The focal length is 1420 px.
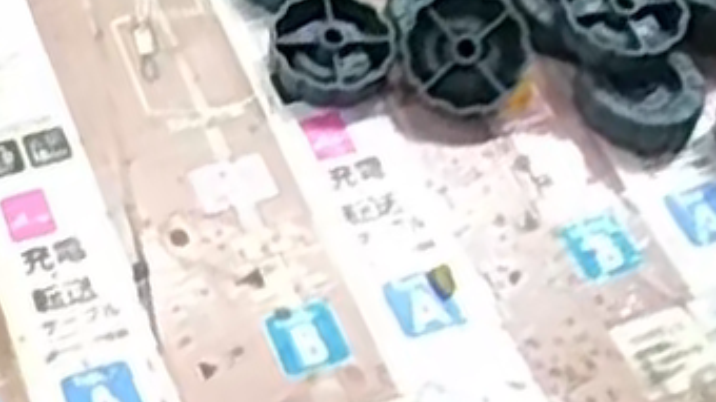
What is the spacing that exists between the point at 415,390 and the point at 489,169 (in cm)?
7.9

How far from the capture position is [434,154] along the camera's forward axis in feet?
1.449

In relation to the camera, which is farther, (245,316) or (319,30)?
(319,30)

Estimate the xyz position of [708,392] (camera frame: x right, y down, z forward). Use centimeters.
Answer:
(9.7, 5.3, 41.1)

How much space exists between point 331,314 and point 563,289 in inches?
2.75

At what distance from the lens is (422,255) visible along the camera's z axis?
1.381 feet

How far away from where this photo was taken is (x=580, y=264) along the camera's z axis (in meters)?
0.428

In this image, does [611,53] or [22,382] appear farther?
[611,53]

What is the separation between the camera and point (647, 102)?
450mm

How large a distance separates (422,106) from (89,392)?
14.0 cm

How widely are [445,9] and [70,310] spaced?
14.8cm

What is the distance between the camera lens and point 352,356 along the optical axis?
15.77 inches

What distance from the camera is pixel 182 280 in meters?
0.404

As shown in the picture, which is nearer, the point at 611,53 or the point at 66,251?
the point at 66,251

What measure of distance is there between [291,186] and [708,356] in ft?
0.424

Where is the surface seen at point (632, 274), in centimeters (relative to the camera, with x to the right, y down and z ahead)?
(8.0, 2.1, 42.8)

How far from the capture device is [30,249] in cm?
40.2

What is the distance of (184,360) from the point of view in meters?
0.390

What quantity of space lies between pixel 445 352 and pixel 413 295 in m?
0.019

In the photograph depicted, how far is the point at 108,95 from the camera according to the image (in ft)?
1.428

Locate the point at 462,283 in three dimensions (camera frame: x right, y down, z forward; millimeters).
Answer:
(30, 24, 418)
